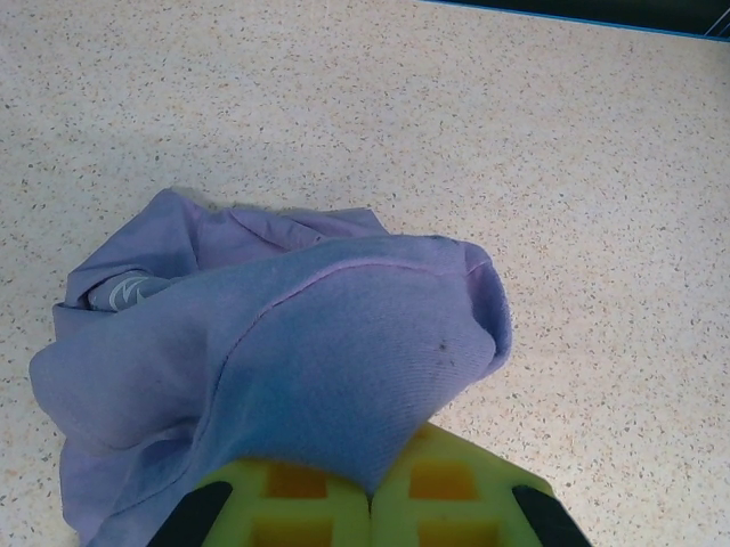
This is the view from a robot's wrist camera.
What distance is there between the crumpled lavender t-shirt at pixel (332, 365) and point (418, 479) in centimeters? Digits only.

2.5

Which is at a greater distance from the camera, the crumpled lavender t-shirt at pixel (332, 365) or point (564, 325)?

point (564, 325)

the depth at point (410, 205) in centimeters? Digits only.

40.4

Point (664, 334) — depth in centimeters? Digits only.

39.4

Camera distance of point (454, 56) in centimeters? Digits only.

48.5

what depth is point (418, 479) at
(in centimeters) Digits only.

6.9

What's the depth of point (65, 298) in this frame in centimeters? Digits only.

32.2

